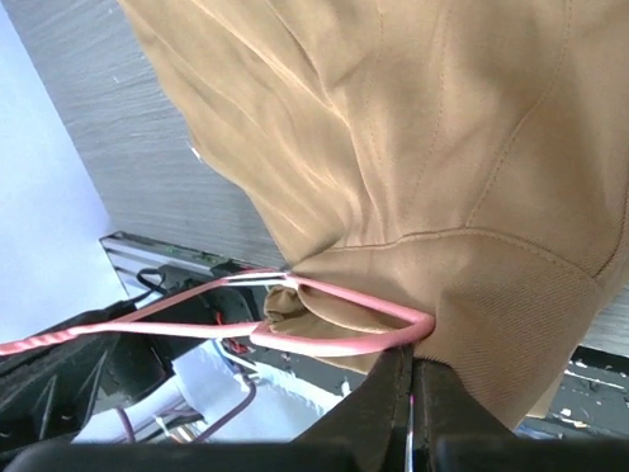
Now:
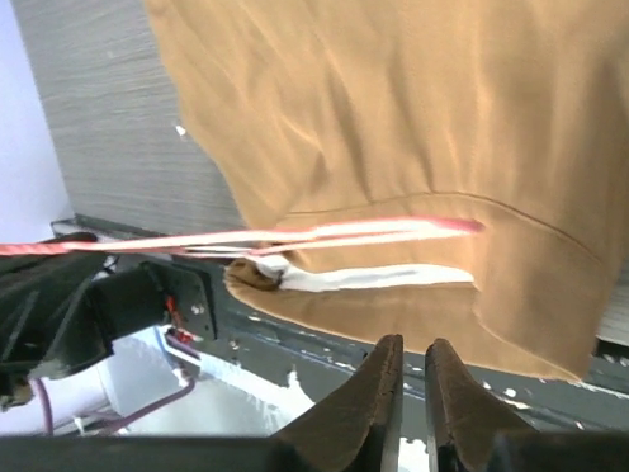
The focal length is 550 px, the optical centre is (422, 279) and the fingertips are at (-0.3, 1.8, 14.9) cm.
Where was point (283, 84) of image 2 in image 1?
[291, 110]
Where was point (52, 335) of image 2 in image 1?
[86, 402]
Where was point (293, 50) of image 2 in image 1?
[295, 78]
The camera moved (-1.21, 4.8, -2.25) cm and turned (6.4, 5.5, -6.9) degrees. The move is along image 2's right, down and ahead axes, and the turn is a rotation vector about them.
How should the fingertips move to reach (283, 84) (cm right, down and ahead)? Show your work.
In image 1: (291, 110)
Lens distortion: small
Corrected for the turn = (291, 110) rotated by (-6.4, -5.5, 6.9) degrees = (256, 154)
Disparity in y = 154 − 84 = 70 px
Pixels from centre = 154 − 279 = -125 px
Depth = (focal length × move down − pixels from centre × move ahead) ÷ disparity = (550 × 4.8 − (-125) × (-2.25)) ÷ 70 = (2640 − 281.25) ÷ 70 = 2358.75 ÷ 70 = 33.7 cm
Right of the camera = (x − centre x) × depth ÷ focal length = (283 − 422) × 33.7 ÷ 550 = -8.5 cm
Down from the camera = (y − centre y) × depth ÷ focal length = (84 − 279) × 33.7 ÷ 550 = -11.9 cm
Offset = (right, down, depth) − fingertips = (-8.5, -11.9, 33.7) − (-0.3, 1.8, 14.9) = (-8.2, -13.7, 18.8) cm
If I closed now, would that point be between the fingertips? no
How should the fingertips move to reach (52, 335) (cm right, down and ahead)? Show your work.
In image 1: (86, 402)
Lens distortion: small
Corrected for the turn = (86, 402) rotated by (-6.4, -5.5, 6.9) degrees = (-21, 430)
Disparity in y = 430 − 335 = 95 px
Pixels from centre = 430 − 279 = 151 px
Depth = (focal length × move down − pixels from centre × move ahead) ÷ disparity = (550 × 4.8 − 151 × (-2.25)) ÷ 95 = (2640 − (-339.75)) ÷ 95 = 2979.75 ÷ 95 = 31.4 cm
Right of the camera ≈ -21.4 cm
Down from the camera ≈ 3.2 cm
Offset = (right, down, depth) − fingertips = (-21.4, 3.2, 31.4) − (-0.3, 1.8, 14.9) = (-21.1, 1.4, 16.5) cm
If I closed now, would that point be between the fingertips? no
